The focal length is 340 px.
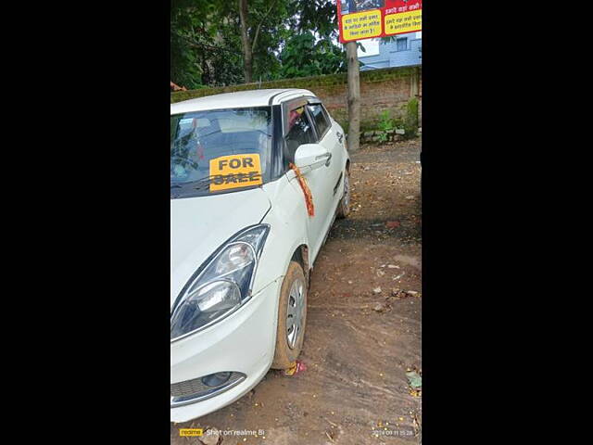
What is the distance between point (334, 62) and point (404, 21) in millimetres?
4074

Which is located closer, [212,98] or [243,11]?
[212,98]

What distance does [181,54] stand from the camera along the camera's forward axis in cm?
316

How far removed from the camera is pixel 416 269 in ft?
8.93

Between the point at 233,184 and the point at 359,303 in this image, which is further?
the point at 359,303

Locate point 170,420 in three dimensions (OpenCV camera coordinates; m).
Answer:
(-0.51, 0.80, 1.38)

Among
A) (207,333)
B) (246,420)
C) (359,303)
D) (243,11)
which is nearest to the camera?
(207,333)

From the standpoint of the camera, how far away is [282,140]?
2197 millimetres

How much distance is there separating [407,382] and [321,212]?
128cm

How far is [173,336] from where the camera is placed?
4.25 feet

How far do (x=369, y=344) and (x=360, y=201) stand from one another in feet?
7.92

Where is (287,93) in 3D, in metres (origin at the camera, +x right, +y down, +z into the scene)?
(-0.07, -1.02, 2.71)

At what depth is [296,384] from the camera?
180 cm

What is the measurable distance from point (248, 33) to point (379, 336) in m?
3.95

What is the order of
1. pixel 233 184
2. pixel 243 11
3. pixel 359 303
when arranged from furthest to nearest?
1. pixel 243 11
2. pixel 359 303
3. pixel 233 184

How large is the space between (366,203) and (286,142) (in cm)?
210

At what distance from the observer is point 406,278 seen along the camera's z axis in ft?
8.59

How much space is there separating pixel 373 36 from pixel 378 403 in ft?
15.4

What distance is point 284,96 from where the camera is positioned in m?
2.57

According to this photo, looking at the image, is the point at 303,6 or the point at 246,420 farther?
the point at 303,6

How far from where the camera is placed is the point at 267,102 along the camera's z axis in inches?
93.0

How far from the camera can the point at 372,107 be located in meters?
7.37

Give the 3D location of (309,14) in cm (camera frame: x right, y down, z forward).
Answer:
(16, -271, 446)
